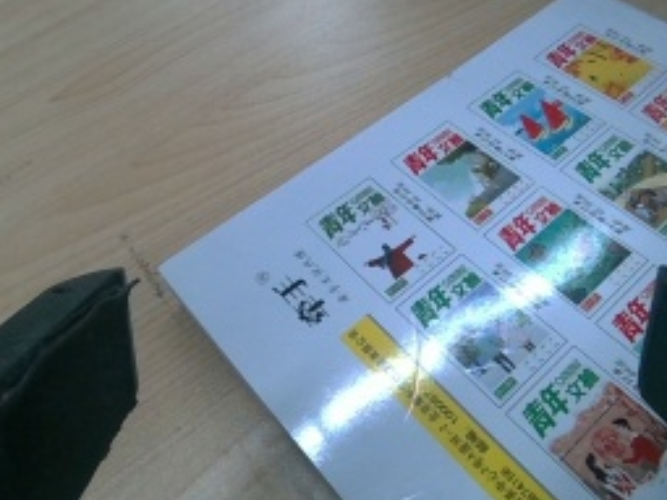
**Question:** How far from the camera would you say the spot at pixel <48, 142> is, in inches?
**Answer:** Looks like 8.4 in.

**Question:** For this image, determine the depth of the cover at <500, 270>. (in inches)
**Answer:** 5.9 in, roughly.

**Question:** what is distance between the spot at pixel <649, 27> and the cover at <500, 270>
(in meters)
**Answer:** It comes to 0.114 m.

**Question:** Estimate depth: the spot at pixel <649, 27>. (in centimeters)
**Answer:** Somewhere near 19.6 cm.

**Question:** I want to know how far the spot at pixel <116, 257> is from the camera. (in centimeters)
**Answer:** Approximately 18.3 cm.

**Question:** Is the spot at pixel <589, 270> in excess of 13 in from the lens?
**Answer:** No

